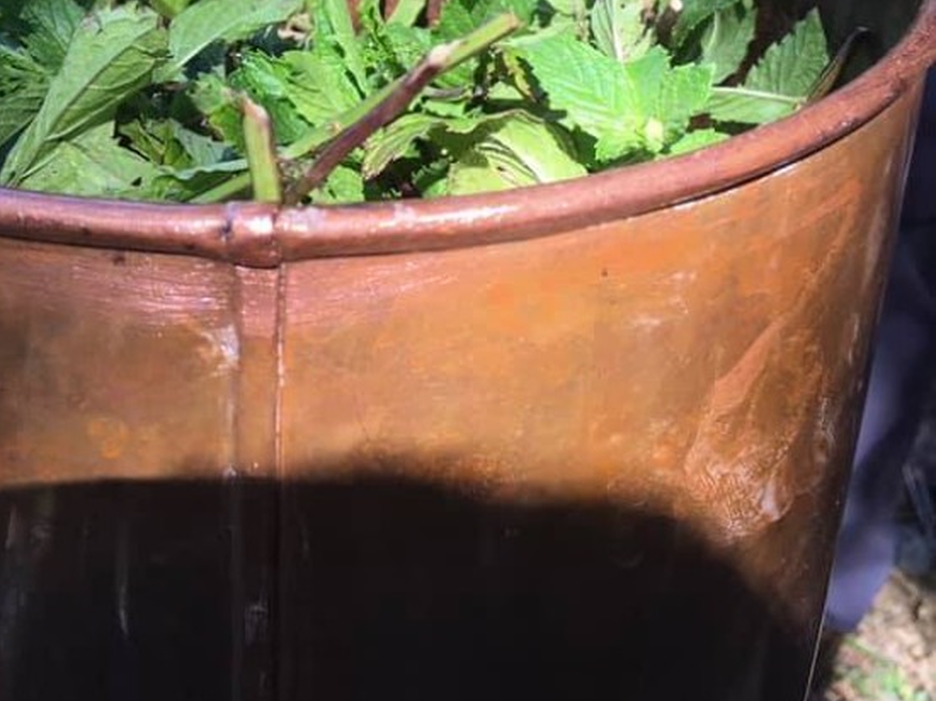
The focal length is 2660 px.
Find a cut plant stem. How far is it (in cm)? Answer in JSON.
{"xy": [399, 99], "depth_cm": 61.4}
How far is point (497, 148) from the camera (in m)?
0.701
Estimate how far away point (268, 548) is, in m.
0.625
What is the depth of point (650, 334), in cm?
62.7
